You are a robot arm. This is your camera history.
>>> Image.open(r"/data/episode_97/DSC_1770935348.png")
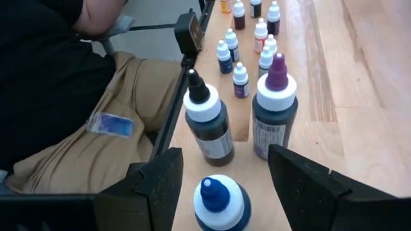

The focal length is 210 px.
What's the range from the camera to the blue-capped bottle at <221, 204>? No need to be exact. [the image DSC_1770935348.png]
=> 10 cm
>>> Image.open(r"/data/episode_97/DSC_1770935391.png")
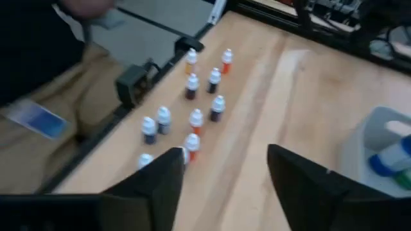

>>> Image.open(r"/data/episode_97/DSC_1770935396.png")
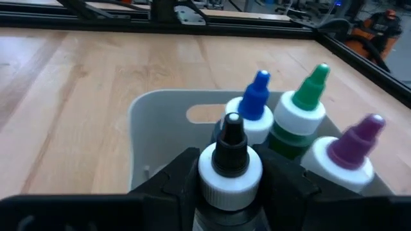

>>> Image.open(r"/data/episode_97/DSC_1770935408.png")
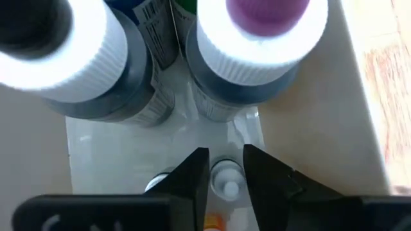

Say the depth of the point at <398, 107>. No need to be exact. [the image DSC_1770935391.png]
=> 43 cm
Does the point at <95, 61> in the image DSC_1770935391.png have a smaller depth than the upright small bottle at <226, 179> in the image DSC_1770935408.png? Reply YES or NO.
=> NO
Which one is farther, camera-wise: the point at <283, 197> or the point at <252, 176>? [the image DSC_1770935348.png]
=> the point at <252, 176>
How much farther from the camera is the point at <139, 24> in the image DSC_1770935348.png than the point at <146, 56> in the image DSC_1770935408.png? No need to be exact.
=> 219 cm
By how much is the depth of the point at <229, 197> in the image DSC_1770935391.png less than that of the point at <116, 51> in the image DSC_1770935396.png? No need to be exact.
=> 8 cm
